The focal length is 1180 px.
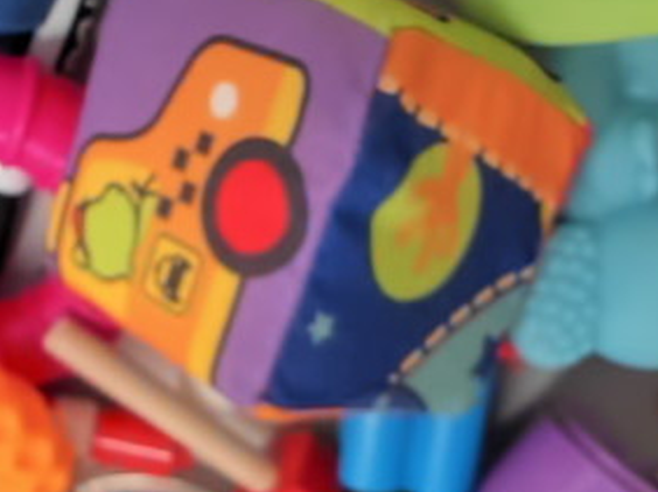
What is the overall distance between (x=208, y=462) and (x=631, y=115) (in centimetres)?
13.8

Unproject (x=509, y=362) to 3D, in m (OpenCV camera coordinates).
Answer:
(0.050, 0.032, 0.328)

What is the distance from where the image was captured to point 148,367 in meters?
0.313

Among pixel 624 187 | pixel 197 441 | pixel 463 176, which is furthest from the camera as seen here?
pixel 197 441

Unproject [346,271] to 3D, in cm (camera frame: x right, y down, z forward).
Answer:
(0.3, 0.5, 22.1)

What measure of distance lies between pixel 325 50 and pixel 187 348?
0.205ft

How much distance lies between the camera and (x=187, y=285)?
0.749ft

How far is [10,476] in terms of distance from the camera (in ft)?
0.951

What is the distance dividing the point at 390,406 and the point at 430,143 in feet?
0.198

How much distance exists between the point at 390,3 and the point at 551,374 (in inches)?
5.74

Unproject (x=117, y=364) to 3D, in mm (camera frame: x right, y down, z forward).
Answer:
(-54, 30, 299)

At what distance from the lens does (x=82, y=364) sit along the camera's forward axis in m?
0.296

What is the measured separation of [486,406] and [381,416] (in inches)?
1.06

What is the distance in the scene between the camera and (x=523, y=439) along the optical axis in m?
0.312

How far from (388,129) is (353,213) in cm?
1.6

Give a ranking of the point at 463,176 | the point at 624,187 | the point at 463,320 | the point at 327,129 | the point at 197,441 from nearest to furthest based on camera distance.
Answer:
the point at 327,129
the point at 463,176
the point at 463,320
the point at 624,187
the point at 197,441

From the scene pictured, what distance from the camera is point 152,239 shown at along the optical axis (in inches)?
9.24

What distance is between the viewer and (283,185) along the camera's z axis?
21.8 centimetres

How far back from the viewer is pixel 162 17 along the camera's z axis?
0.788ft

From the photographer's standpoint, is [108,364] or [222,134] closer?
[222,134]

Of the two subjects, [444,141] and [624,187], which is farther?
[624,187]

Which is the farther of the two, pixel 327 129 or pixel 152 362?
pixel 152 362

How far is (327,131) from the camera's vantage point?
213mm
